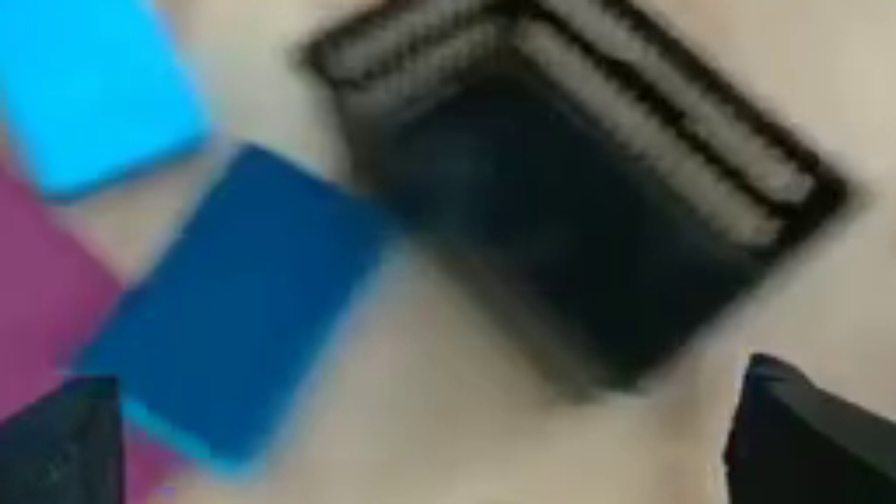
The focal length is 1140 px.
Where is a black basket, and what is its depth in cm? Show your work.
Location: (586, 145)
Opposite edges: (448, 261), (670, 28)
Apparent size = √((670 − 448)² + (261 − 28)²) = 322 px
Actual size ≈ 10.9 cm
Depth = focal length × actual size / apparent size = 1140 × 10.9 / 322 = 38.6 cm
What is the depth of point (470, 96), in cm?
42.9
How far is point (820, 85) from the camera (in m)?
0.444
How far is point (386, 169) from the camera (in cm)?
37.8
